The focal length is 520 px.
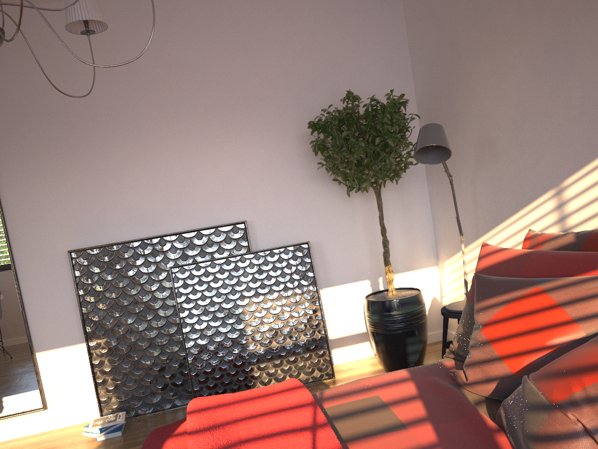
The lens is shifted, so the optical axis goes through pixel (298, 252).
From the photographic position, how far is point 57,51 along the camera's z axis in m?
3.54

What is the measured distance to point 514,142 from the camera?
2980mm

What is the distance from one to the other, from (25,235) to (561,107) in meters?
3.41

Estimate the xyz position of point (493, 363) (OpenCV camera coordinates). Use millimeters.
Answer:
(709, 401, 1882)

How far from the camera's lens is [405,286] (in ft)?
13.7

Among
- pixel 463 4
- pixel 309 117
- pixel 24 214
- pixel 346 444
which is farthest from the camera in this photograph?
pixel 309 117

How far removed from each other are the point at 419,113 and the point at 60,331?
124 inches

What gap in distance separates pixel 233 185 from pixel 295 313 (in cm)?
106

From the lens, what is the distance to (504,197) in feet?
10.4

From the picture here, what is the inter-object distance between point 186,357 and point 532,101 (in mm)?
2687

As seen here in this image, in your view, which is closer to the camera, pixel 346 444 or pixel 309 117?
pixel 346 444

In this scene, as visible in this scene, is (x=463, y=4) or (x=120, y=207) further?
(x=120, y=207)

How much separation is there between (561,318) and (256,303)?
228 cm

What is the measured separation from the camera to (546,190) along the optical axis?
279cm

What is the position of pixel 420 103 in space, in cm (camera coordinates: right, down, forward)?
(94, -116, 402)

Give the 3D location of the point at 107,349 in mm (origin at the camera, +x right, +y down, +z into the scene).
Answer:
(-1344, 678, 3624)

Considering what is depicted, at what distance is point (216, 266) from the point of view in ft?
12.1

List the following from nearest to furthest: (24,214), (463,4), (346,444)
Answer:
1. (346,444)
2. (463,4)
3. (24,214)

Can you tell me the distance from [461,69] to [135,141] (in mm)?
2280

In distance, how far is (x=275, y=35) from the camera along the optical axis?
12.6 ft

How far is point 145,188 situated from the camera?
3.72 m

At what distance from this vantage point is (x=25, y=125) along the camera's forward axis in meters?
3.53
